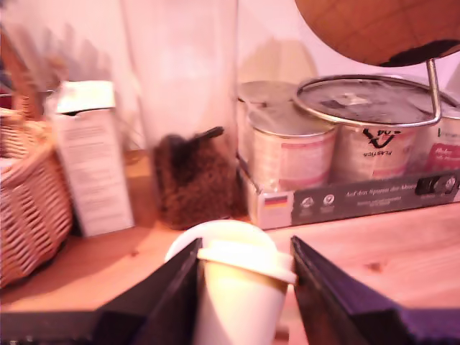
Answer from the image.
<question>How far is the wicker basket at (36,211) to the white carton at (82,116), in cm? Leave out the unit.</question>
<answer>9.5</answer>
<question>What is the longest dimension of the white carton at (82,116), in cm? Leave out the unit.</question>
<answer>17.4</answer>
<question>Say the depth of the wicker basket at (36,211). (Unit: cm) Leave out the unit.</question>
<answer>29.7</answer>
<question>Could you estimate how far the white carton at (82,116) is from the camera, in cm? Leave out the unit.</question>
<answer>30.5</answer>
